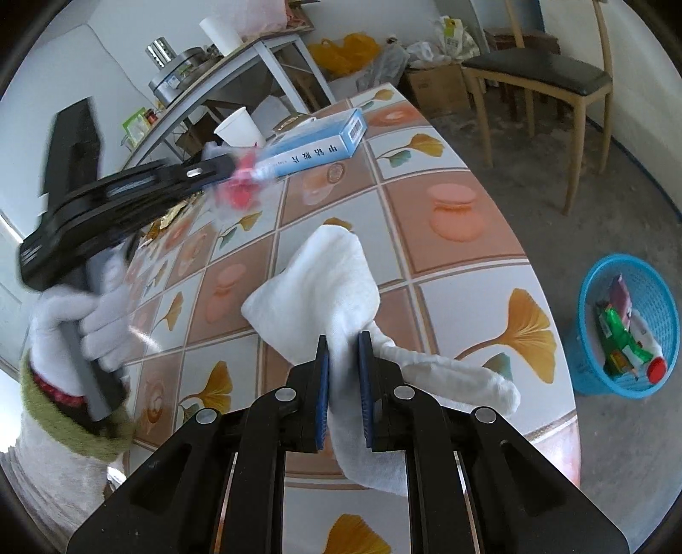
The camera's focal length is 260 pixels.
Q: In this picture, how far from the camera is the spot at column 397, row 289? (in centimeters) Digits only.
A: 13.9
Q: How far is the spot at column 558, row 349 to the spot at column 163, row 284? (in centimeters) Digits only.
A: 41.4
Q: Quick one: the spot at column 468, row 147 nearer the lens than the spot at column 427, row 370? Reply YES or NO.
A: NO
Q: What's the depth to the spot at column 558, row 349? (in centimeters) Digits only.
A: 9.7
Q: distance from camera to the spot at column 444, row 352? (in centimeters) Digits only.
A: 11.1
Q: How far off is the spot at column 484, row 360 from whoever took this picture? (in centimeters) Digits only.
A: 10.3
